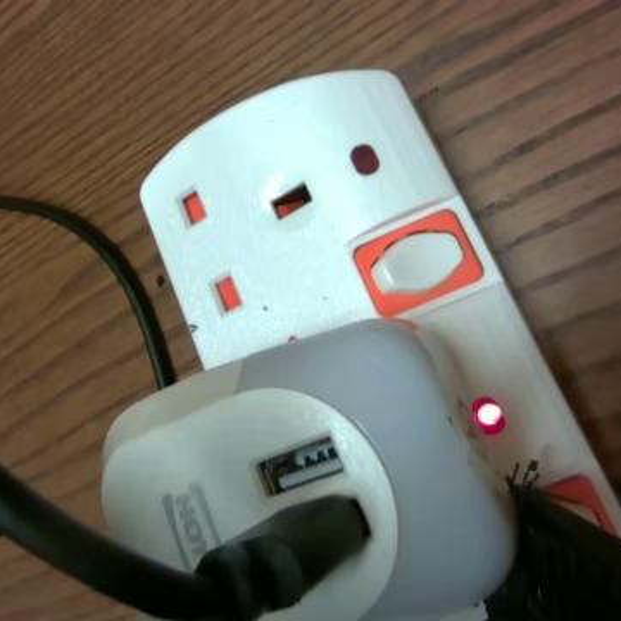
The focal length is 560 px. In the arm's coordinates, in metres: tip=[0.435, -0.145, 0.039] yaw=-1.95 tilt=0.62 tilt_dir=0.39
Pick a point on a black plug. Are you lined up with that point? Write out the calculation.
Black plug: at (275, 561)
Where the gripper would land if it went straight down: (240, 513)
Gap right in the image ≈ 0.019 m
Gap up in the image ≈ 0.007 m (measured in the arm's xy plane; from this camera angle, the point appears below the landing spot)
Image right, in the arm's axes = (cos(yaw), sin(yaw)) = (cos(-1.95), sin(-1.95)) = (-0.370, -0.929)
Image up, in the arm's axes = (-sin(yaw), cos(yaw)) = (0.929, -0.370)
Move = gap right × image right + gap up × image up = 0.019 × (-0.370, -0.929) + 0.007 × (0.929, -0.370) = (-0.001, -0.020) m
Target = tip + move = (0.435, -0.145) + (-0.001, -0.020) = (0.434, -0.165) m
Length of the move = √((-0.001)² + (-0.020)²) = 0.02002 m
Lined up (within 0.02 m)? 0.02002 ≥ 0.02, so no
